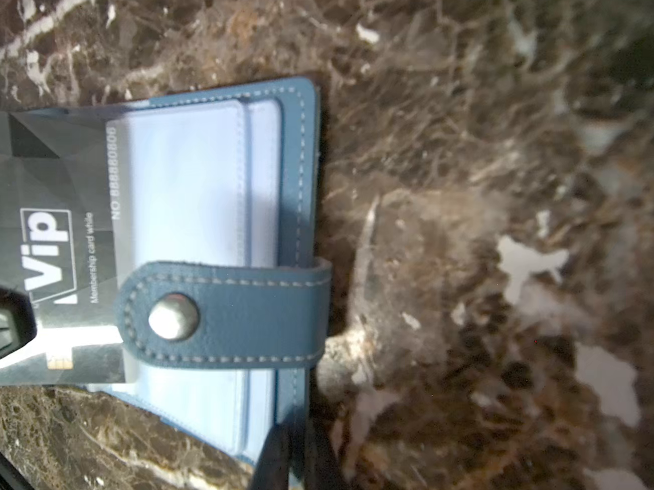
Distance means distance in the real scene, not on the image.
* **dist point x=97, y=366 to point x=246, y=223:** 80 millimetres
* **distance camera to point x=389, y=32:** 77 millimetres
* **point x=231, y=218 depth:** 90 millimetres
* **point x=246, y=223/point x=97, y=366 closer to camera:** point x=246, y=223
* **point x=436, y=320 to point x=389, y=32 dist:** 62 millimetres
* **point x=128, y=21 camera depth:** 108 millimetres
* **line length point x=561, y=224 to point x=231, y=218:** 74 millimetres
